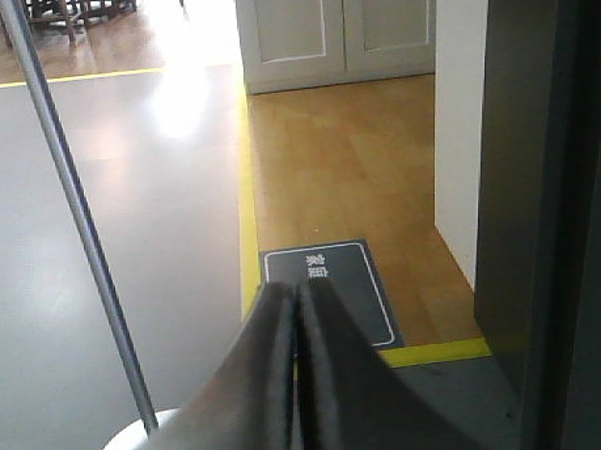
**Roughly how far is the point at (x=382, y=437) from the point at (x=45, y=433) in the actual scene?**
about 4.6 feet

**Estimate the camera's range to the point at (x=199, y=308).**
about 5.2 feet

**Compare the depth of the point at (x=452, y=97) and the point at (x=238, y=204). Which is farther?**
the point at (x=238, y=204)

**Can you estimate how far the point at (x=415, y=127) is from the point at (x=199, y=308)?**
about 3.9 feet

**Could you figure out which of the point at (x=382, y=437) and the point at (x=333, y=323) is farther away?**
the point at (x=333, y=323)

**What is the distance between the camera and the point at (x=415, y=127)?**
about 7.9 feet

